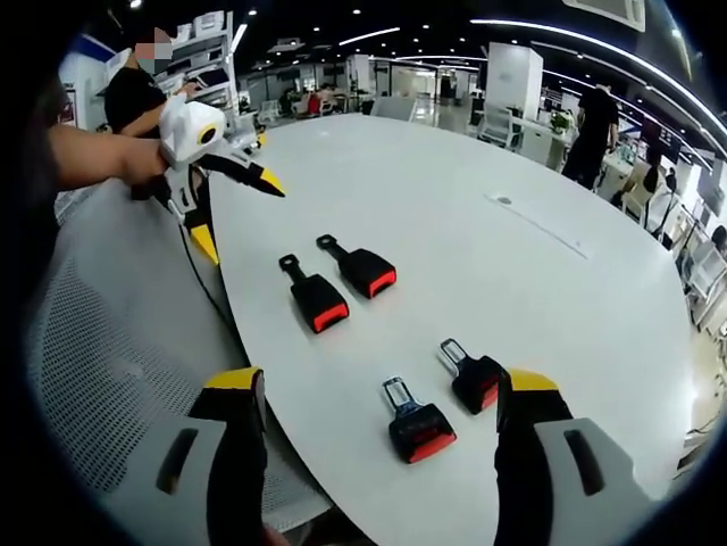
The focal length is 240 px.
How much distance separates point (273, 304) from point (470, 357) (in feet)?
0.847

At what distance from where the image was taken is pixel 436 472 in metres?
0.159

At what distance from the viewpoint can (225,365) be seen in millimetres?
238

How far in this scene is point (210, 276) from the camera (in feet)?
1.145

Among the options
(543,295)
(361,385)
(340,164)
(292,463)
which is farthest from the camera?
(340,164)

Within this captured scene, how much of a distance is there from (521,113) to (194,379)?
4284 mm

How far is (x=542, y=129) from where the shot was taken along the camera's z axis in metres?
2.099

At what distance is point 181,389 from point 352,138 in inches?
39.54

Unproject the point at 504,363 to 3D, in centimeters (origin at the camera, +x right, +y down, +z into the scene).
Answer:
(15.8, 10.8, 24.0)

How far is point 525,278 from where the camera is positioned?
34.4 cm

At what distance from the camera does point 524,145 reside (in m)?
2.558

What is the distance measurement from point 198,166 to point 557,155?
12.050ft

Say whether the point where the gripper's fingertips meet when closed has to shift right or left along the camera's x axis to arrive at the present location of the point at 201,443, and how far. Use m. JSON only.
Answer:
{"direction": "left", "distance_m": 0.055}

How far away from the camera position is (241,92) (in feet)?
10.862

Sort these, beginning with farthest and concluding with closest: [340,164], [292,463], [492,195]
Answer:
[340,164], [492,195], [292,463]

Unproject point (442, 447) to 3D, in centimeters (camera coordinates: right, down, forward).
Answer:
(6.4, 15.9, 17.0)

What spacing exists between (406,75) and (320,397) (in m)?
5.465

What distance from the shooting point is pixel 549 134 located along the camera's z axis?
2.083 metres

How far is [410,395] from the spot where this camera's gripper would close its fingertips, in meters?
0.118

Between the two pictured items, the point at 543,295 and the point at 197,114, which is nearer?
the point at 197,114

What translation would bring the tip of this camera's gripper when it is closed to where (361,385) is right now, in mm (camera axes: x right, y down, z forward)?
(-15, 55, 105)

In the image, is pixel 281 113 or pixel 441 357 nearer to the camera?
pixel 441 357

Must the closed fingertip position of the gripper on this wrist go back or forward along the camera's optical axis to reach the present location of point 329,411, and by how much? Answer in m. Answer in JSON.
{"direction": "forward", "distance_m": 0.082}

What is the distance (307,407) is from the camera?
0.685ft

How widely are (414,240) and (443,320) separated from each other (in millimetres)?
166

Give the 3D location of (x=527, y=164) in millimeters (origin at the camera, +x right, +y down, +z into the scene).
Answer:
(683, -473, 818)
